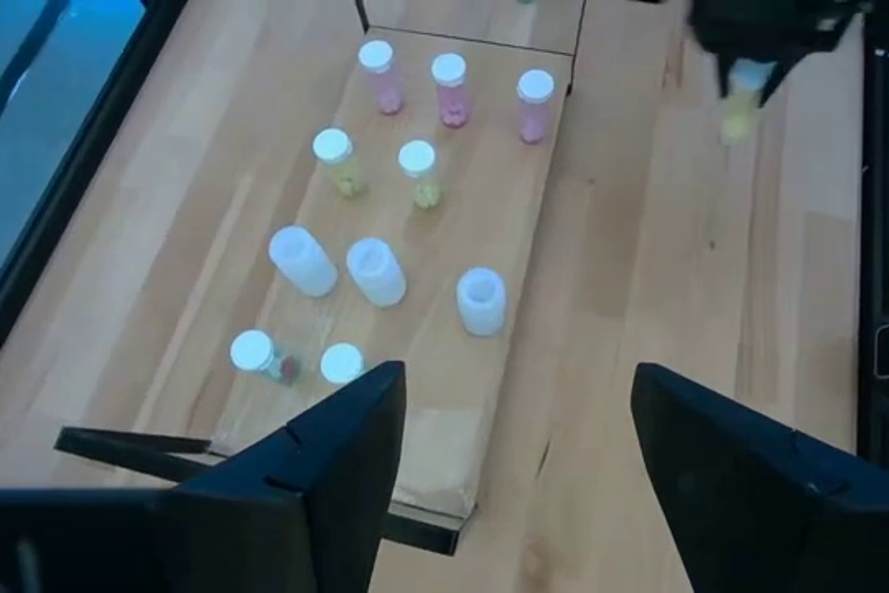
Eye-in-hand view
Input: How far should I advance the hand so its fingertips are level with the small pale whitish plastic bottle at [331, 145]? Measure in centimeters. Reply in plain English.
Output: The forward offset of the small pale whitish plastic bottle at [331, 145] from the gripper's fingertips along the gripper's pointing direction is 31.1 cm.
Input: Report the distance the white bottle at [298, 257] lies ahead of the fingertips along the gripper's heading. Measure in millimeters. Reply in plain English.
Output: Projected onto the approach axis, the distance from the fingertips to the white bottle at [298, 257] comes to 258 mm.
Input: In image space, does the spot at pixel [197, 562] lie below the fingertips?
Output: Yes.
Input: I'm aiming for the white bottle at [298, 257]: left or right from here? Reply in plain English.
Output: Compared with the jaws, the white bottle at [298, 257] is off to the left.
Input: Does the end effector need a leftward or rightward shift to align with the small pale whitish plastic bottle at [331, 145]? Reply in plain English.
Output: With respect to the fingers, the small pale whitish plastic bottle at [331, 145] is located on the left.
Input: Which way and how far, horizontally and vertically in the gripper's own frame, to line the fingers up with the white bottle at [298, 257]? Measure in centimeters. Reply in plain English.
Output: The sideways and vertical offset from the gripper's axis to the white bottle at [298, 257] is 13.0 cm to the left and 4.2 cm down.
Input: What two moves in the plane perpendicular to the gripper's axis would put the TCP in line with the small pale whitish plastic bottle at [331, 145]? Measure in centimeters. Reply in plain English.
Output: In the gripper's frame, pointing the fingers straight at the small pale whitish plastic bottle at [331, 145] calls for a shift of 11.4 cm to the left and 2.9 cm up.
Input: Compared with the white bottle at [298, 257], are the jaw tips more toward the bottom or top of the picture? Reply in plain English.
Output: The jaw tips are nearer the bottom of the picture than the white bottle at [298, 257].
